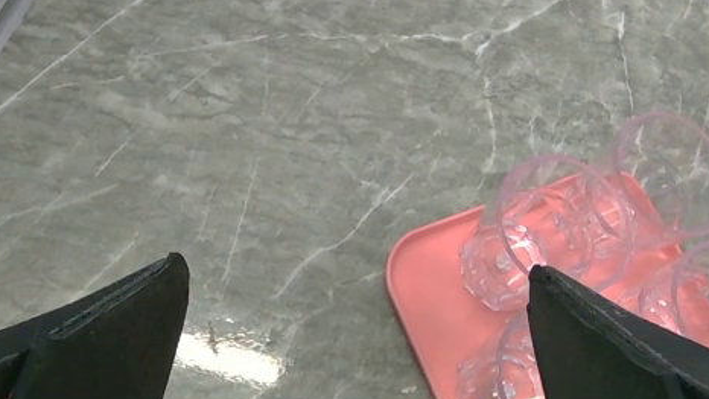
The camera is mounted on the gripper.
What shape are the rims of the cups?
The rims of the cups are round.
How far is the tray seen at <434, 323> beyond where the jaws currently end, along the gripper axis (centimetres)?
Approx. 10.7 cm
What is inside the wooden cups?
The cups aren't wooden; they're see-through and look empty.
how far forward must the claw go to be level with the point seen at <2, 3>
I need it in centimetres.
Approx. 30.0 cm
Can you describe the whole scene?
Several see-through cups stand on a pinkish-red tray at the lower right, on a grey surface with white marble-like veins. Two dark gripper fingers reach in from the bottom corners. Much of the surface on the left is empty, with a bright reflection near the bottom.
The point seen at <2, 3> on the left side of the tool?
Yes
